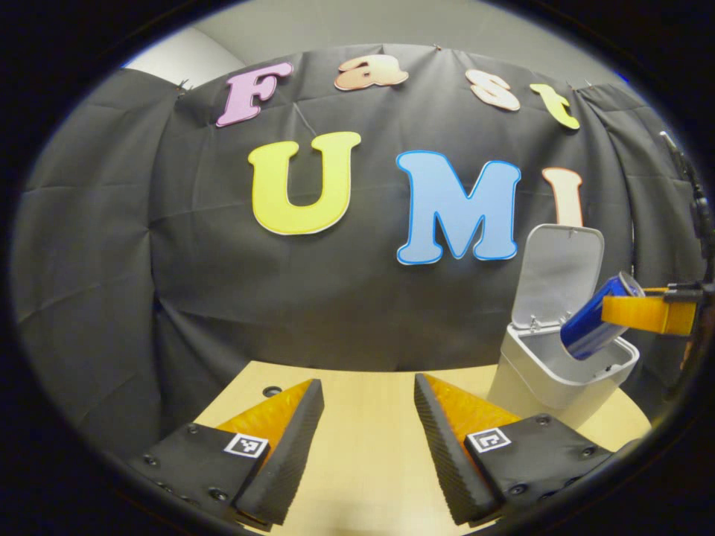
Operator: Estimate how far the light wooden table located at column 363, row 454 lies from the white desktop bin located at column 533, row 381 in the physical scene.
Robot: The direct distance between the white desktop bin located at column 533, row 381 and the light wooden table located at column 363, row 454 works out to 373 millimetres.
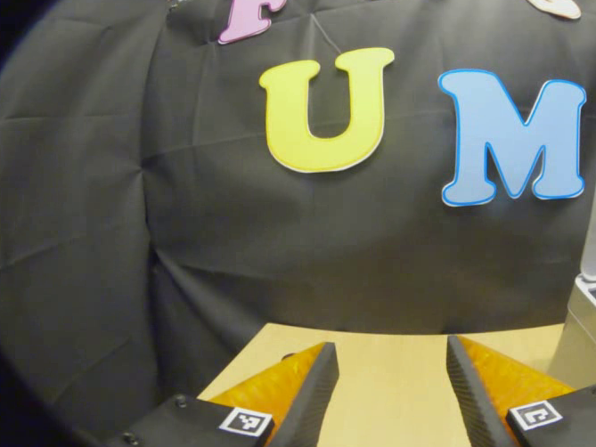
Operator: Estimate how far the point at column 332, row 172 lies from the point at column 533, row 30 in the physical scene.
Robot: The direct distance between the point at column 533, row 30 and the point at column 332, row 172 works out to 657 millimetres.
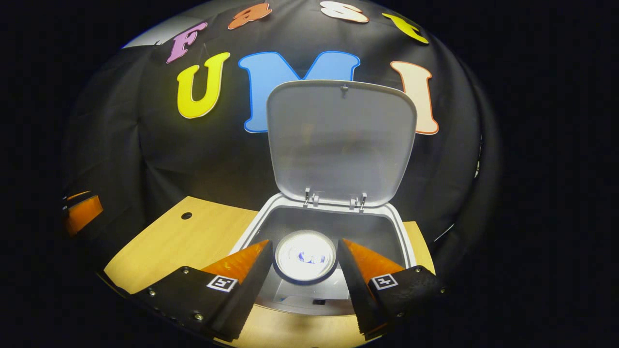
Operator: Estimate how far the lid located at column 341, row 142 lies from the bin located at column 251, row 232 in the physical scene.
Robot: The direct distance between the bin located at column 251, row 232 and the lid located at column 341, row 142 works out to 165 millimetres.
